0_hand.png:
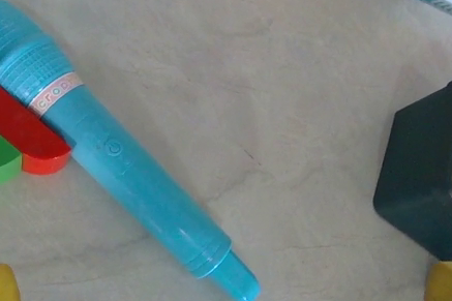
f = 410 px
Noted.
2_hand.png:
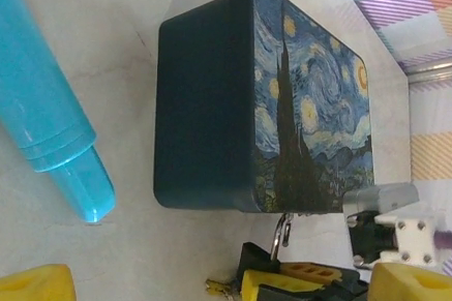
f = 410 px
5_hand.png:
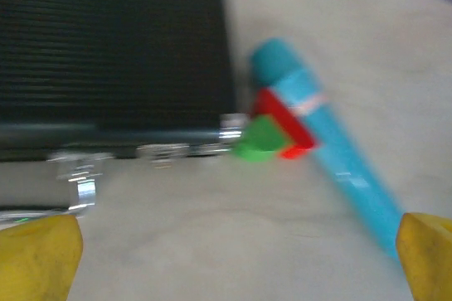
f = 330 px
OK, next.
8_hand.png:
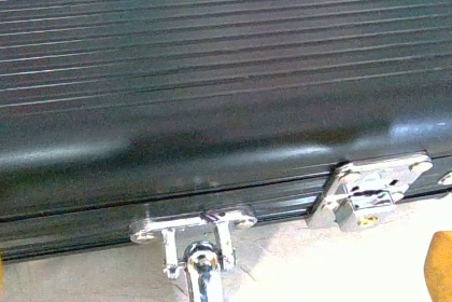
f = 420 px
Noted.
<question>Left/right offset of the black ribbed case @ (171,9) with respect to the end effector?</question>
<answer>left by 1 cm</answer>
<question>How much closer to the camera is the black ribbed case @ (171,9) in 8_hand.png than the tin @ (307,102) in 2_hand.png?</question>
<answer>13 cm</answer>
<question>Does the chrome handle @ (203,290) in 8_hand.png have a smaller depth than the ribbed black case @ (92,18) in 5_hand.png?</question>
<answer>yes</answer>
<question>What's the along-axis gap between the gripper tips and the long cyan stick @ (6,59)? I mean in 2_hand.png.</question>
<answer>roughly 9 cm</answer>
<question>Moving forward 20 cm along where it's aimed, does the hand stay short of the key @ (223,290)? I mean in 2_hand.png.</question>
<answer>no</answer>
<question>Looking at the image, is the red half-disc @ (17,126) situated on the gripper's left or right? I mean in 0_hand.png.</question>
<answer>left</answer>
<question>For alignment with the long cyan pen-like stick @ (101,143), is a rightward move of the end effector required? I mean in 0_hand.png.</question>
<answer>no</answer>
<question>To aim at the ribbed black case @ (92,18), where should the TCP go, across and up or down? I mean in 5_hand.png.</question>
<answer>left by 9 cm / up by 3 cm</answer>
